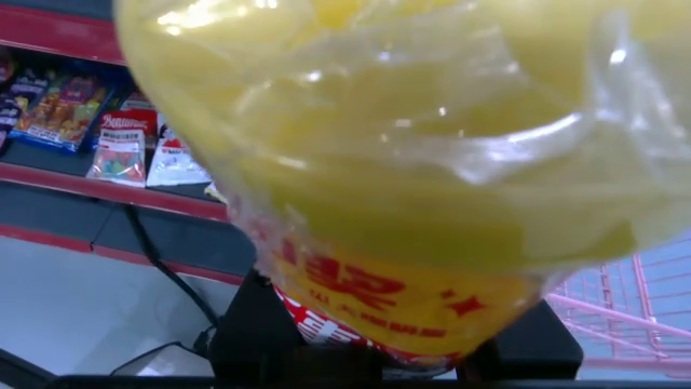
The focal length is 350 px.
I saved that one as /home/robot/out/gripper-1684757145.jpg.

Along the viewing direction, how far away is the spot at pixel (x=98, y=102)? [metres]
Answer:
About 0.799 m
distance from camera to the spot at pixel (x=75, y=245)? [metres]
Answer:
About 1.133 m
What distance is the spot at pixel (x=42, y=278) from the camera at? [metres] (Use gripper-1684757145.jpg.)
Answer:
About 1.142 m
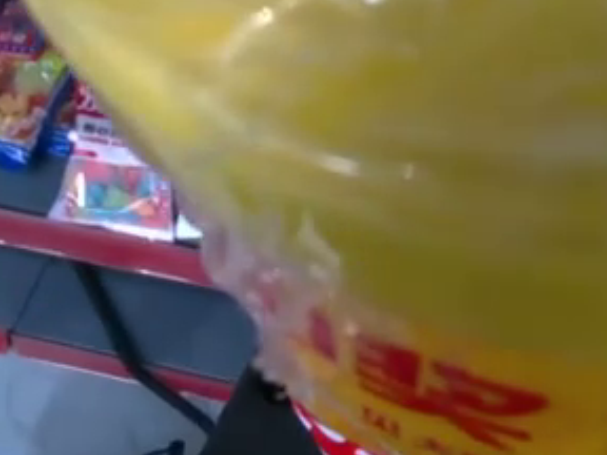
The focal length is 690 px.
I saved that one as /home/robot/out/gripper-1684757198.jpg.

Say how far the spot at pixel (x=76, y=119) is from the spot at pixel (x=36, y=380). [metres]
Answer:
About 0.587 m
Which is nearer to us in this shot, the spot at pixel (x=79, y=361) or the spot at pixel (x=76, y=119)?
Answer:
The spot at pixel (x=76, y=119)
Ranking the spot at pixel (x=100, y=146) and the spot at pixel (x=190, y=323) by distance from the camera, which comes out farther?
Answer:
The spot at pixel (x=190, y=323)
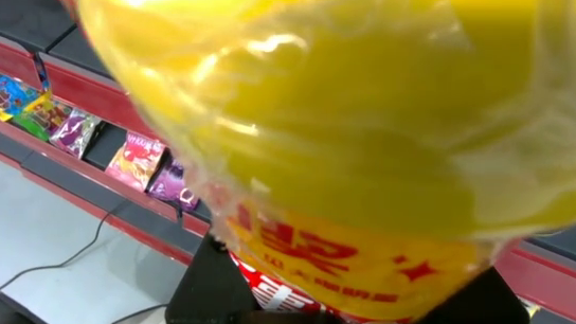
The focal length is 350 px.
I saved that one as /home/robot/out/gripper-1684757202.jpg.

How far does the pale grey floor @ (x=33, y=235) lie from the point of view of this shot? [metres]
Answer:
About 1.268 m
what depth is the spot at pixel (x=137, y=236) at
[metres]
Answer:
About 1.171 m
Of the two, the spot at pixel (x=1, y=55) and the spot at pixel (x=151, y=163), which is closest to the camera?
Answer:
The spot at pixel (x=1, y=55)
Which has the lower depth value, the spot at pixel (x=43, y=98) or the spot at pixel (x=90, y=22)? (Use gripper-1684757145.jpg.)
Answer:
The spot at pixel (x=90, y=22)
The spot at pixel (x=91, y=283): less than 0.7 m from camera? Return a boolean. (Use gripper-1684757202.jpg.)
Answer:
False
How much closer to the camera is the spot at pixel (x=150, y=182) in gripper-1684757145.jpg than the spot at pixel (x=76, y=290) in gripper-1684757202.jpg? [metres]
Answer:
0.434 m
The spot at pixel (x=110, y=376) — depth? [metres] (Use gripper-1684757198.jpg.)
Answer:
About 1.156 m
